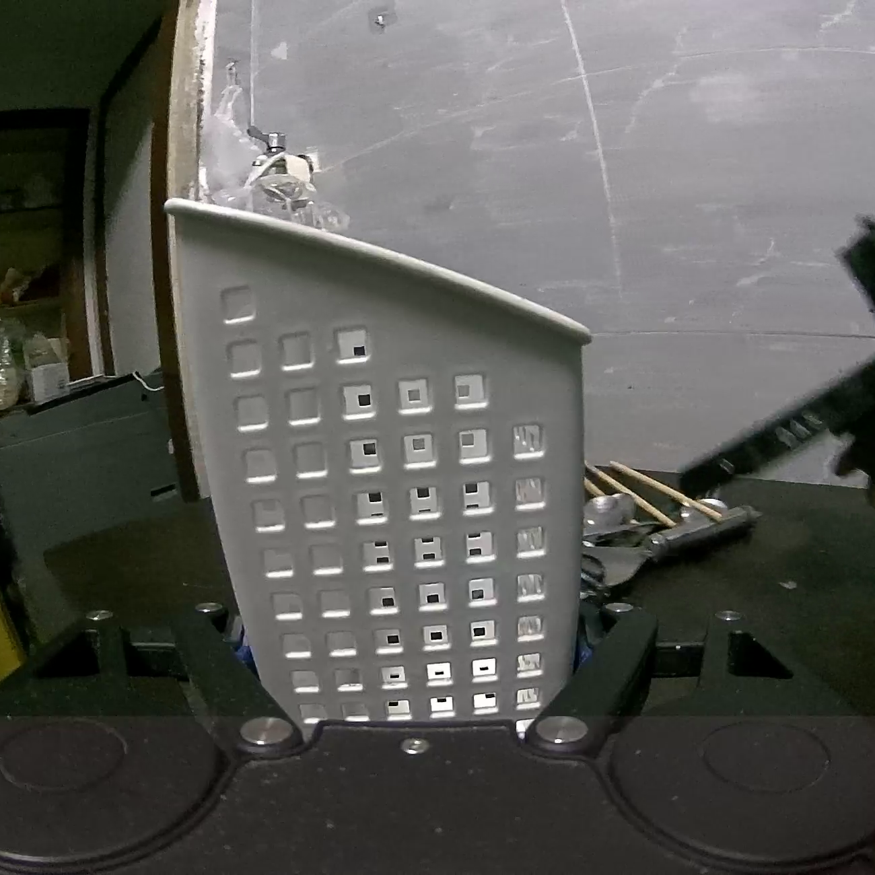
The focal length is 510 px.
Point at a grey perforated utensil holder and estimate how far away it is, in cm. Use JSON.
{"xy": [388, 411], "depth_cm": 9.1}
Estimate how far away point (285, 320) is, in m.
0.086
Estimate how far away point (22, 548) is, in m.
0.822
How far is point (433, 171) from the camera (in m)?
0.567
